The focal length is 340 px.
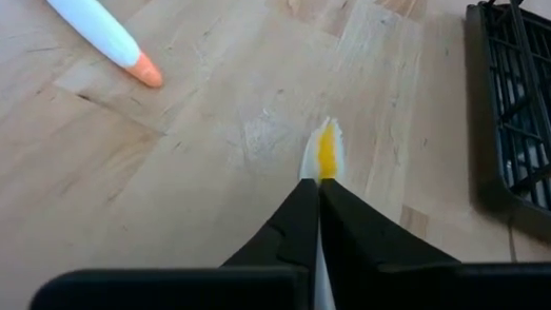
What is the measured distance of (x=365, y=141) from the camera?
0.137m

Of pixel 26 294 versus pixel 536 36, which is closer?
pixel 26 294

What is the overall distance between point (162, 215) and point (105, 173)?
2.2 centimetres

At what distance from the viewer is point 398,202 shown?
12.4cm

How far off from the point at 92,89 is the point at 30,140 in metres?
0.026

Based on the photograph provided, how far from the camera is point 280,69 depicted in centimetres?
14.9

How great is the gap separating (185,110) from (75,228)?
0.052 meters

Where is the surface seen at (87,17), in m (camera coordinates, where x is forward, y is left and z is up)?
(0.129, 0.071, 0.052)

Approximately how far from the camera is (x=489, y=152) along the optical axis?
0.136m

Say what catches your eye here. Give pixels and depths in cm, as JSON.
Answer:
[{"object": "yellow-bristled toothbrush", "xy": [323, 157], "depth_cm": 12.8}]

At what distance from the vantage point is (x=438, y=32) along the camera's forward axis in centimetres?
19.7

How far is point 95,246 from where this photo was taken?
95 mm

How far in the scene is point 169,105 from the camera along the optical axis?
12.5 centimetres

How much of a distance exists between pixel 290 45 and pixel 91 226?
11.0cm

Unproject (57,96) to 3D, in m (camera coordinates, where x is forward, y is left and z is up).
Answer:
(0.117, 0.073, 0.020)

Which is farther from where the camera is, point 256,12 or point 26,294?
point 256,12

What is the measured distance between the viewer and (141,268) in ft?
0.311

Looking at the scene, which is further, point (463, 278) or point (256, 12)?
point (256, 12)
